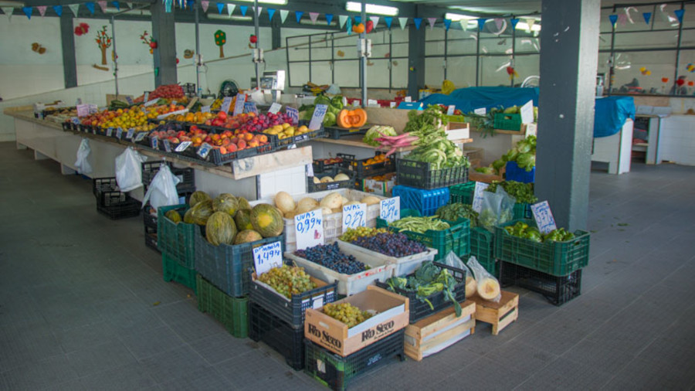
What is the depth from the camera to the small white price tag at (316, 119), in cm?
615.6
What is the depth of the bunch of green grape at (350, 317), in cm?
331.2
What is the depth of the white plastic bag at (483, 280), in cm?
400.8
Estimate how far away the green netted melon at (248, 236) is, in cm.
400.0
